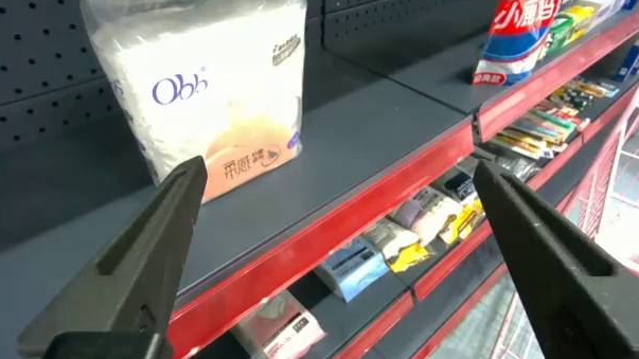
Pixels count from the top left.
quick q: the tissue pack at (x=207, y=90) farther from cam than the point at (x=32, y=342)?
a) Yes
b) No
a

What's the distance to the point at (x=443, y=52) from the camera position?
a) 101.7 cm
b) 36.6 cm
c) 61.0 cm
c

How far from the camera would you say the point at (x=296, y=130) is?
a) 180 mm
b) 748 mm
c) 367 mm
c

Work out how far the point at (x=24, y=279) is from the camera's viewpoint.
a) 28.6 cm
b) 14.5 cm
a

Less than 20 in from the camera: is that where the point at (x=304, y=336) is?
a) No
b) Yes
a

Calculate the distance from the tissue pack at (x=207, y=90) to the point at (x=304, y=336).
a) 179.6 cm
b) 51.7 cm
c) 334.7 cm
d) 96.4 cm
b

